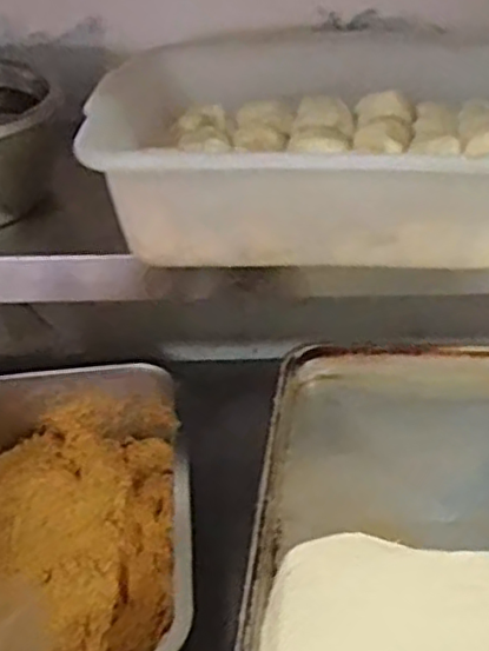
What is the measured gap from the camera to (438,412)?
1.987ft

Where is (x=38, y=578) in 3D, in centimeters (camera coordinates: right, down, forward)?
(-18.7, 22.9, 67.4)

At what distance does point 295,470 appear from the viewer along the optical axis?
559 millimetres

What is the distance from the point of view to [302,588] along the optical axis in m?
0.461

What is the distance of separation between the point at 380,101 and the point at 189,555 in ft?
1.404

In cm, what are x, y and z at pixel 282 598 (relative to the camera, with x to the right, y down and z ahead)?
(2.3, 17.2, 45.6)

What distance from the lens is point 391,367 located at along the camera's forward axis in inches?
24.94

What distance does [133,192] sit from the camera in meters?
0.559

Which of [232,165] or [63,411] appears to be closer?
[232,165]

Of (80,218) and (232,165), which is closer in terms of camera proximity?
(232,165)

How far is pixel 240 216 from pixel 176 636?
296mm

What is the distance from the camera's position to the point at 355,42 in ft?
2.606

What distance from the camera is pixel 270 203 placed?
1.806ft

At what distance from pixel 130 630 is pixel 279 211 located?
14.18 inches

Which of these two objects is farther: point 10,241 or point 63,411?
point 63,411

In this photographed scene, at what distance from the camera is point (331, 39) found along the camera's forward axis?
2.634ft

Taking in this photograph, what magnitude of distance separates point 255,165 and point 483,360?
251mm

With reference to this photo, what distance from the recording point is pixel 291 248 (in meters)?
0.578

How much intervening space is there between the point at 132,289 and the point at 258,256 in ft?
0.440

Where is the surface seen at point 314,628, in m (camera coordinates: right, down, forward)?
(0.042, 0.184, 0.437)

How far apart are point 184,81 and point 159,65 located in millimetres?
24

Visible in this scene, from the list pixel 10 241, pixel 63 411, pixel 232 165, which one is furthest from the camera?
pixel 63 411

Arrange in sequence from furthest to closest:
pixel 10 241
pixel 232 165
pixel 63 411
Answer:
pixel 63 411
pixel 10 241
pixel 232 165
